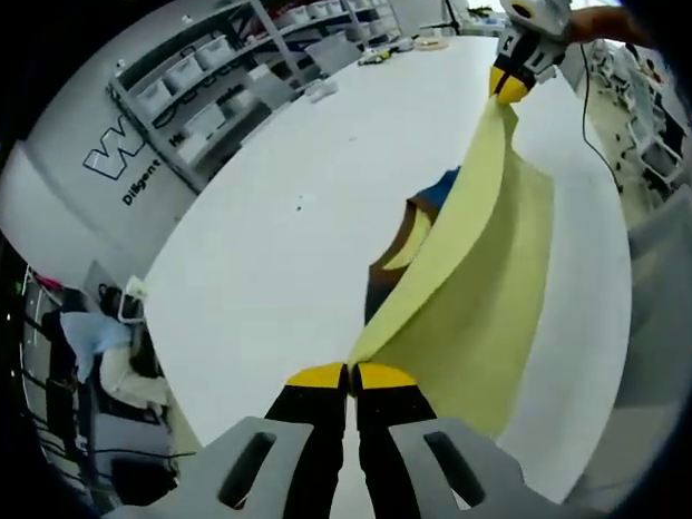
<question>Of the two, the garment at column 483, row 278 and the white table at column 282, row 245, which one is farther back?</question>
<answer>Seen from the camera, of the garment at column 483, row 278 and the white table at column 282, row 245 the further one is the white table.</answer>
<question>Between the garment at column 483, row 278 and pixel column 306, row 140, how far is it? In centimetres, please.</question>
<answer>Pixel column 306, row 140 and the garment at column 483, row 278 sit about 59.0 cm from each other.</answer>
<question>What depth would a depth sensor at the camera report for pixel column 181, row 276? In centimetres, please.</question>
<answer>The estimated depth of pixel column 181, row 276 from the camera is 52.2 cm.</answer>
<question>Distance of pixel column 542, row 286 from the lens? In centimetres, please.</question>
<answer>The distance between the lens and pixel column 542, row 286 is 20.8 cm.</answer>
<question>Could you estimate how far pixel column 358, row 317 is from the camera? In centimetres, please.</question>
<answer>In camera coordinates, pixel column 358, row 317 has a depth of 28.9 cm.</answer>
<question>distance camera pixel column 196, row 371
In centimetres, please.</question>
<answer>The distance from the camera to pixel column 196, row 371 comes out to 34.3 cm.</answer>
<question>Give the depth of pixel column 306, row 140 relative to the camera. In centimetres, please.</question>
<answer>From the lens, pixel column 306, row 140 is about 61.1 cm away.</answer>
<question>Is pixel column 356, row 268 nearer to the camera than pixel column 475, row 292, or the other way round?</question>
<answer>Pixel column 475, row 292 and pixel column 356, row 268 differ in depth, and the closer of them is pixel column 475, row 292.</answer>
